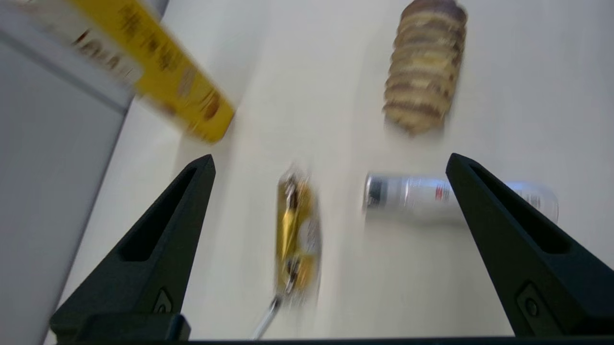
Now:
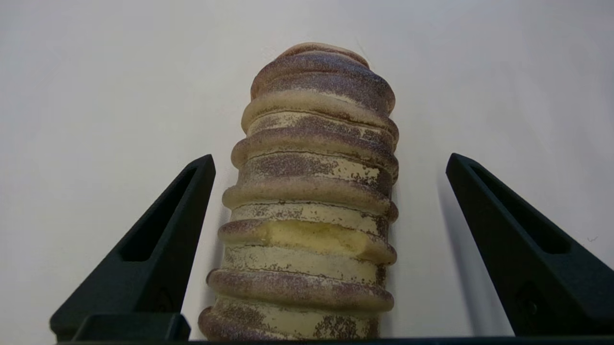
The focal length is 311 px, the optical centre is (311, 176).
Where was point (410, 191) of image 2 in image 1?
[470, 61]
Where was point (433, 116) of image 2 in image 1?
[489, 28]
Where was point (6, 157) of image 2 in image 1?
[289, 49]
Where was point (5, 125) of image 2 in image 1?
[285, 36]
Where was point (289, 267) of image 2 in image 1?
[420, 69]
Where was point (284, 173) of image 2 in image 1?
[419, 41]
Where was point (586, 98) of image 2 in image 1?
[583, 15]
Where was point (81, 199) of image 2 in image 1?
[323, 65]
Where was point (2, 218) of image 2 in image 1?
[293, 72]
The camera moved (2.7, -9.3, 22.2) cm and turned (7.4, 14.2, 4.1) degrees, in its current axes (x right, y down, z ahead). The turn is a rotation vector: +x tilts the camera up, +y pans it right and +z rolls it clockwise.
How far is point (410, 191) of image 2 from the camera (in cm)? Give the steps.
In image 1: (470, 61)
Lens distortion: small
Corrected for the turn = (470, 61) rotated by (-7.4, -14.2, -4.1) degrees = (372, 105)
Disparity in y = 105 − 191 = -86 px
Pixels from centre = 105 − 176 = -71 px
Depth = (focal length × move down − pixels from centre × move ahead) / disparity = (311 × (-9.3) − (-71) × 22.2) / (-86) = (-2892.3 − (-1576.2)) / (-86) = -1316.1 / (-86) = 15.3 cm
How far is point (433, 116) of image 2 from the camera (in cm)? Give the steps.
In image 1: (489, 28)
Lens distortion: small
Corrected for the turn = (489, 28) rotated by (-7.4, -14.2, -4.1) degrees = (384, 78)
Disparity in x = 384 − 433 = -49 px
Pixels from centre = 384 − 311 = 73 px
Depth = (focal length × move right − pixels from centre × move ahead) / disparity = (311 × 2.7 − 73 × 22.2) / (-49) = (839.7 − 1620.6) / (-49) = -780.9 / (-49) = 15.9 cm
